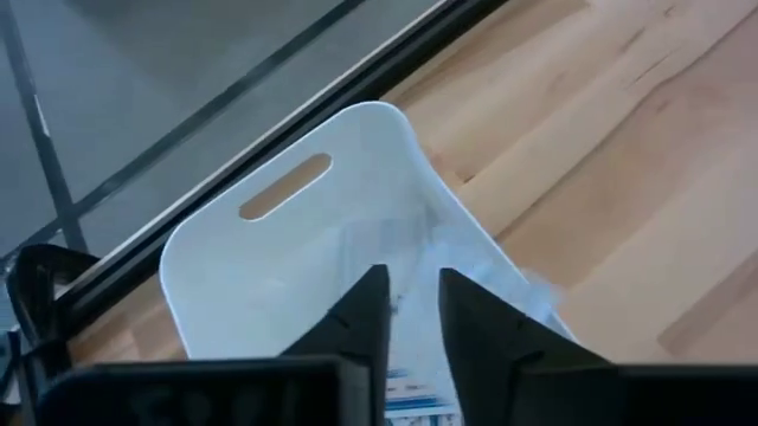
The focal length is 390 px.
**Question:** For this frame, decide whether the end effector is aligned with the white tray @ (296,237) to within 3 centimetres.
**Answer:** No.

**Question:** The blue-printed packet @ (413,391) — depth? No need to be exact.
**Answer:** The distance from the camera to the blue-printed packet @ (413,391) is 21 centimetres.

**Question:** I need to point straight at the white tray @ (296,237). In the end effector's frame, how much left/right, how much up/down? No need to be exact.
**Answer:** Aligning the claw with the white tray @ (296,237) in the gripper's frame takes 6 centimetres left and 4 centimetres down.

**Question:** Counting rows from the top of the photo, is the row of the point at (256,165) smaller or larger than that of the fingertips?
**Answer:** The row number is smaller for the point at (256,165).

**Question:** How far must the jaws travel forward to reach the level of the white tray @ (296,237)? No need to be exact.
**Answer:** Depth-wise, along the approach, the white tray @ (296,237) lies in front of the fingers by 12 centimetres.

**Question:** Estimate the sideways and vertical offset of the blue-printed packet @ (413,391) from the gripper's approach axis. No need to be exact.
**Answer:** The alignment correction needed for the blue-printed packet @ (413,391) in the end effector's frame is 1 centimetre to the right and 10 centimetres down.

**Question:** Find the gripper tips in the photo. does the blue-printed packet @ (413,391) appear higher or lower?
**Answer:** The blue-printed packet @ (413,391) is lower in the photo.

